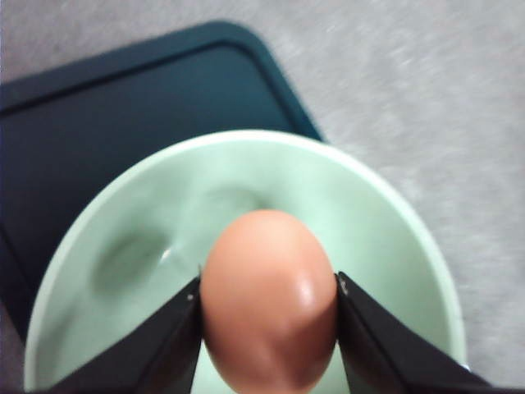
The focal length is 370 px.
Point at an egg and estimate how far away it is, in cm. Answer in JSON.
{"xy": [268, 299], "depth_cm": 9.8}
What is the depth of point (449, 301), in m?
0.136
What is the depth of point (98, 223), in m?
0.117
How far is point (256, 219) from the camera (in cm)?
11.1
